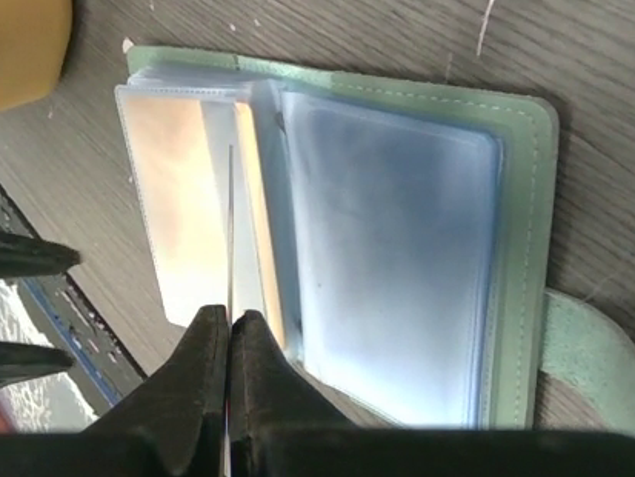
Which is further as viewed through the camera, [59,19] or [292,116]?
[59,19]

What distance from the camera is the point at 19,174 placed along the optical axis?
406mm

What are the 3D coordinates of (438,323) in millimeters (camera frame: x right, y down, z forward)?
(30, 22, 172)

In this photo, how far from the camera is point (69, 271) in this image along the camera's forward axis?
1.312ft

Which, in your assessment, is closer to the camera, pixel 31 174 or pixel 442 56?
pixel 442 56

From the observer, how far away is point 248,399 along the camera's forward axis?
0.297ft

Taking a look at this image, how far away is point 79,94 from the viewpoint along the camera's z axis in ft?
0.964

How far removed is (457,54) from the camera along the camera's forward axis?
145 millimetres

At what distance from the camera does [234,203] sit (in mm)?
202

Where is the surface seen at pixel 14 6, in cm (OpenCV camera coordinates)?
(-11.4, -8.7, 23.8)

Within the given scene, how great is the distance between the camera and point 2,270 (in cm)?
20.6

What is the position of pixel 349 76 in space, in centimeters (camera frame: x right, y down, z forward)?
(0.7, -3.9, 16.1)

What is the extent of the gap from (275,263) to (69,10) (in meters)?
0.142

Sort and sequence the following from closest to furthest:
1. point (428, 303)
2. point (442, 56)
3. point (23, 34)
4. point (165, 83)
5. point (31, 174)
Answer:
point (442, 56) < point (428, 303) < point (165, 83) < point (23, 34) < point (31, 174)

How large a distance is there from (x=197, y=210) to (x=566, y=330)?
0.116 meters

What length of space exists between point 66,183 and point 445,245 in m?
0.252

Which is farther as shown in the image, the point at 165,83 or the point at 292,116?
the point at 165,83

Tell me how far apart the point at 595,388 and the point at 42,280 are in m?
0.397

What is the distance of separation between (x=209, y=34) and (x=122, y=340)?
22.2 cm

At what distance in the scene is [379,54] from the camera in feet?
0.526

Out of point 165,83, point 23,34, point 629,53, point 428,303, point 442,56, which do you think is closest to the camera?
point 629,53

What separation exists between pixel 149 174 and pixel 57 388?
0.378 meters

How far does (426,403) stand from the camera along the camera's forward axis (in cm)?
18.7
